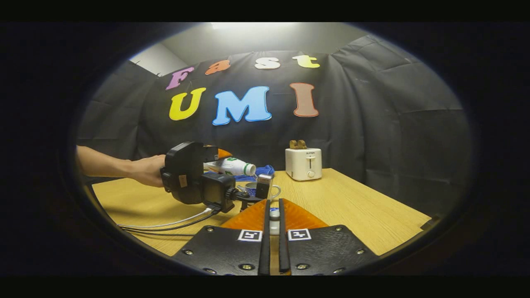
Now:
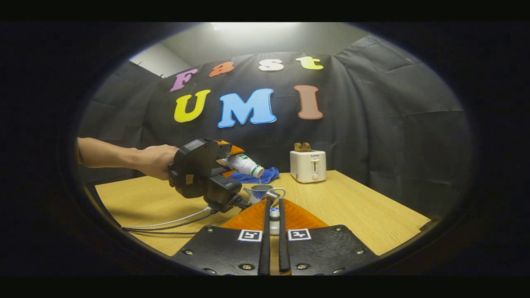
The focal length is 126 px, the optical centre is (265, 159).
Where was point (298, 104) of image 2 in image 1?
[294, 102]
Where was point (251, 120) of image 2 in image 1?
[246, 117]
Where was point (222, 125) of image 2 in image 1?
[217, 123]
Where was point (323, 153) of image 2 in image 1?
[318, 150]
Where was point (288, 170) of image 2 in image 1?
[284, 168]
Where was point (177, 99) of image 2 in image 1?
[172, 97]
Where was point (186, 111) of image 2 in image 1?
[181, 109]
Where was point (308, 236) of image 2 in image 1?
on the gripper
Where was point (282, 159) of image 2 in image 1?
[277, 157]
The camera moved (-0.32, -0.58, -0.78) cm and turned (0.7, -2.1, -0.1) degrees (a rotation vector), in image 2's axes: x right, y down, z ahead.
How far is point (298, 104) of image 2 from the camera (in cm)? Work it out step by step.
In image 1: (294, 102)
Lens distortion: too large to triangulate
Depth by eye ≈ 69.7 cm
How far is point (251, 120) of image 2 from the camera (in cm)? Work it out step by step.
In image 1: (246, 117)
Lens distortion: too large to triangulate
Depth by eye ≈ 73.9 cm
